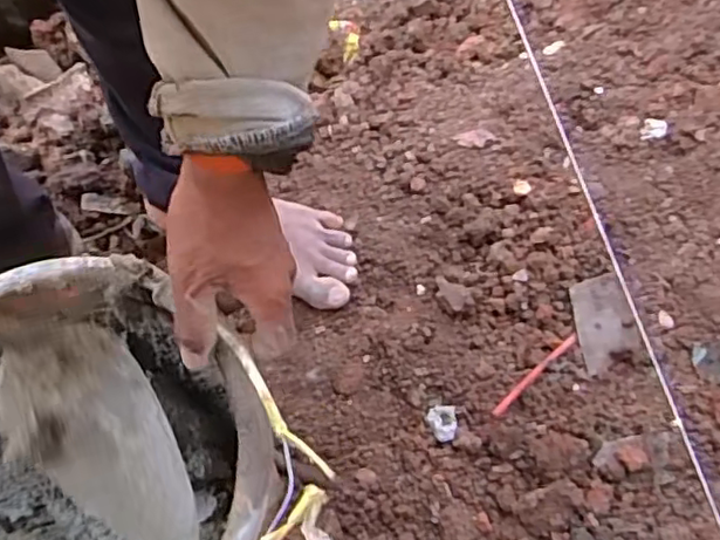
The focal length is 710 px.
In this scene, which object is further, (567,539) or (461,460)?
(461,460)

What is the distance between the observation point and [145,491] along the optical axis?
0.395 meters

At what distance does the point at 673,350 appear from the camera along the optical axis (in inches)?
26.26

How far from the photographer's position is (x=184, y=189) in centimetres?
39.8

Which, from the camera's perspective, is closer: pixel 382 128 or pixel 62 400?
pixel 62 400

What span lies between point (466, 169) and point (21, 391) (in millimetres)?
519

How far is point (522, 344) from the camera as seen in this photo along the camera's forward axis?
2.219ft

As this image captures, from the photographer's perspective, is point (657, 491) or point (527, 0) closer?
point (657, 491)

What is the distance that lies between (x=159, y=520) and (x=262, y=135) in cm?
22.4

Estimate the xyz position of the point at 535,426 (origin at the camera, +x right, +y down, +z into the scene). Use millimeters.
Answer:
(158, 142, 632)

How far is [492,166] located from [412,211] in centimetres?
9.9

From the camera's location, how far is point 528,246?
2.384 feet

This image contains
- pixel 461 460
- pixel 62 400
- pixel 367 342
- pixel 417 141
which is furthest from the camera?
pixel 417 141

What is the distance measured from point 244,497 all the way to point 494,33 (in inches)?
28.22

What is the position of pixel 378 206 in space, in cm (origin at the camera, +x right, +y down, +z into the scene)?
(2.0, -6.7, 77.2)

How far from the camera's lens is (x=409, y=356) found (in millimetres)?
656

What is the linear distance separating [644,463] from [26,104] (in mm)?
715

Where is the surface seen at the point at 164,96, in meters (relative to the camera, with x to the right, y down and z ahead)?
(-0.096, -0.084, 0.352)

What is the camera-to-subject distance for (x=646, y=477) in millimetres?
592

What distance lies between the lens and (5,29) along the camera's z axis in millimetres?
805

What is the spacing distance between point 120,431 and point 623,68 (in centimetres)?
70.1

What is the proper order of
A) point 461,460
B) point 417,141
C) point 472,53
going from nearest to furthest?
point 461,460 < point 417,141 < point 472,53

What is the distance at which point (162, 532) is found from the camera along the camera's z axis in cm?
39.9
